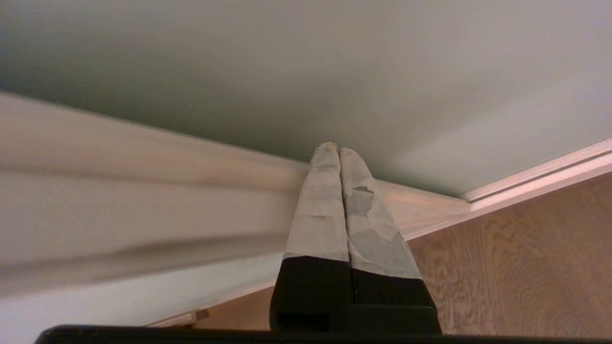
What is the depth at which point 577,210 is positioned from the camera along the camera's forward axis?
2.124ft

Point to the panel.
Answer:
(306, 57)

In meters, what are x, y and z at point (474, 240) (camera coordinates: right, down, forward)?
(0.399, 0.163, 0.734)

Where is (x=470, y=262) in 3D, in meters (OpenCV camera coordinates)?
(0.388, 0.216, 0.733)

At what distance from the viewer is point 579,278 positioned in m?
0.633

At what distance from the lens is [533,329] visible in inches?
25.67

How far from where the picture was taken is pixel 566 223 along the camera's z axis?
0.655 meters

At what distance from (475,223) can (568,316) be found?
245mm

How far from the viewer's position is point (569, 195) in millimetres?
657

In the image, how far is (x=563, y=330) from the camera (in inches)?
23.96

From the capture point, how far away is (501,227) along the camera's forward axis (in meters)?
0.710

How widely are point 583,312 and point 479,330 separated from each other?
0.661 feet

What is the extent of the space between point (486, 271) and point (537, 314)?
0.123 metres

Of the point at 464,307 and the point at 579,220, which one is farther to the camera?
the point at 464,307

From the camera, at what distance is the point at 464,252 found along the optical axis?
741 mm

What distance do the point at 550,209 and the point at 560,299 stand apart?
0.623ft
